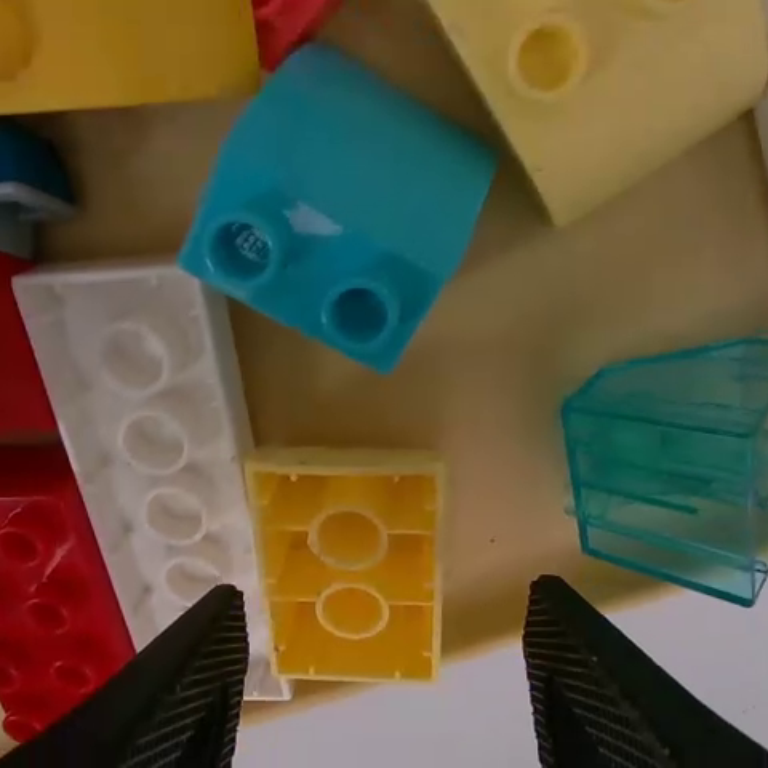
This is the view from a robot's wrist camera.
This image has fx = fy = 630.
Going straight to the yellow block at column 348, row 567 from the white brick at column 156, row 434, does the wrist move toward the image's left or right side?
Right

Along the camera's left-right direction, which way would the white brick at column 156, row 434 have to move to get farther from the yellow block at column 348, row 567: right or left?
Left

